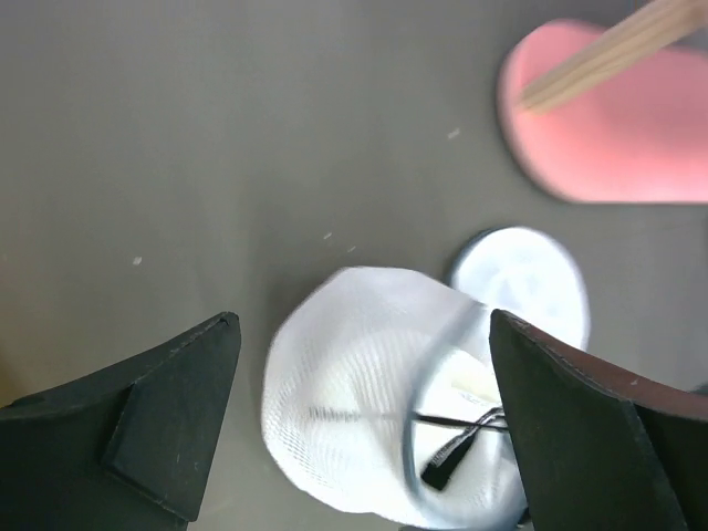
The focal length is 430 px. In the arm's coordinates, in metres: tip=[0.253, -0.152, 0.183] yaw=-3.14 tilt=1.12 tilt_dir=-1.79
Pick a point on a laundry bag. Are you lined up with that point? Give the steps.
Laundry bag: pixel (379, 384)
Going straight down, the gripper lands at: (282, 335)
Offset right in the picture ≈ 0.036 m
Offset up in the picture ≈ -0.026 m
Picture right, in the arm's axes = (cos(yaw), sin(yaw)) = (cos(-3.14), sin(-3.14)) = (-1.000, -0.002)
Picture up, in the arm's axes = (-sin(yaw), cos(yaw)) = (0.002, -1.000)
Move = offset right × picture right + offset up × picture up = 0.036 × (-1.000, -0.002) + (-0.026) × (0.002, -1.000) = (-0.036, 0.026) m
New position = tip + move = (0.253, -0.152) + (-0.036, 0.026) = (0.217, -0.126) m
Distance to move = √((-0.036)² + 0.026²) = 0.044 m
Lined up (within 0.02 m)? 0.044 ≥ 0.02, so no
